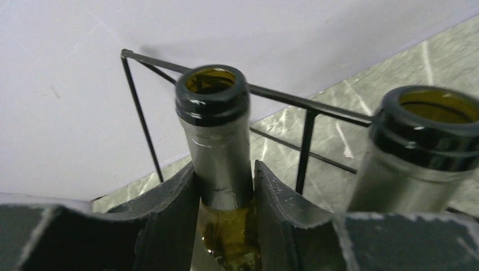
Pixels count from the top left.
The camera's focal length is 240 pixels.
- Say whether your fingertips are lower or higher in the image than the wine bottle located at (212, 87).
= lower
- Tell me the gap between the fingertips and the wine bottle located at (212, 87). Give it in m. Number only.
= 0.059
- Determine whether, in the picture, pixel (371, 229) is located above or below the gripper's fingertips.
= below
